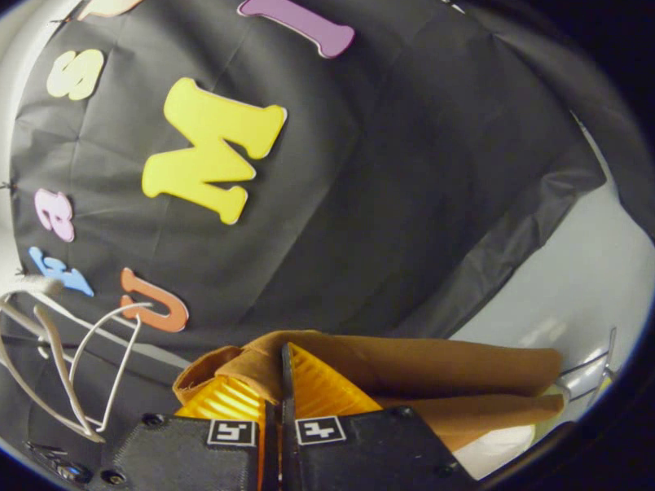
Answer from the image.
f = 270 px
> i need the depth for the point at (x=260, y=63)
Report lengths in cm. Answer in a sentence.
The range from the camera to the point at (x=260, y=63) is 46.7 centimeters.
> How far away from the viewer does the point at (x=156, y=67) sit? Report lengths in cm. Answer in a sentence.
The z-distance from the camera to the point at (x=156, y=67) is 40.3 centimeters.
> Depth estimate for the point at (x=221, y=295), please. Report lengths in cm. Answer in a sentence.
The distance from the camera to the point at (x=221, y=295) is 69.9 centimeters.
